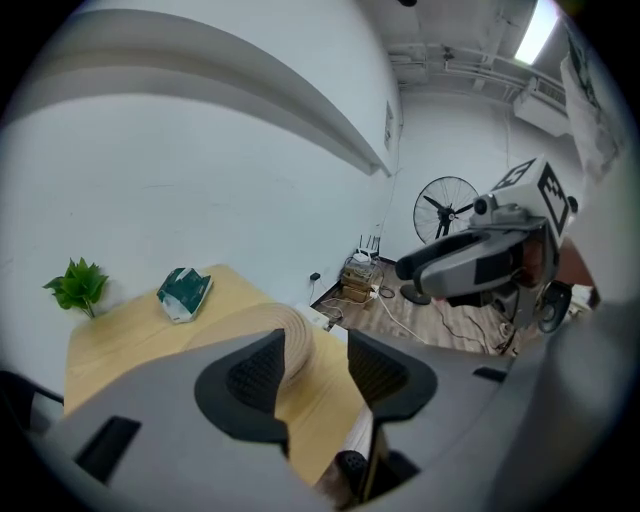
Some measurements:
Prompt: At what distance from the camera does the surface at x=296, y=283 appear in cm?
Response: ~104.1 centimetres

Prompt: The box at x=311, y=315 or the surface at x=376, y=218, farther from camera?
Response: the surface at x=376, y=218

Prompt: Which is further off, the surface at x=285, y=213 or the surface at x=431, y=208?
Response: the surface at x=431, y=208

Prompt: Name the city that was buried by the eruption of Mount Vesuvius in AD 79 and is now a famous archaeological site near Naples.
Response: The city is Pompeii.

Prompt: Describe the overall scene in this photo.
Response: A wooden table stands against a white wall, with a leafy green plant, a green and white packet and a round, woven-looking tan item on it. Further back, a large black fan stands on a wood-look floor near some boxes and cables. Another gripper-like device with black and white square markers is on the right.

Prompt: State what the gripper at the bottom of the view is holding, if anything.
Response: The gripper's jaws are open and don't appear to be holding anything.

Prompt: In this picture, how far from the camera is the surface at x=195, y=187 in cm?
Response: ~37.7 centimetres

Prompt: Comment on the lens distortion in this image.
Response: The view has strong fisheye distortion, with curved lines and dark corners.

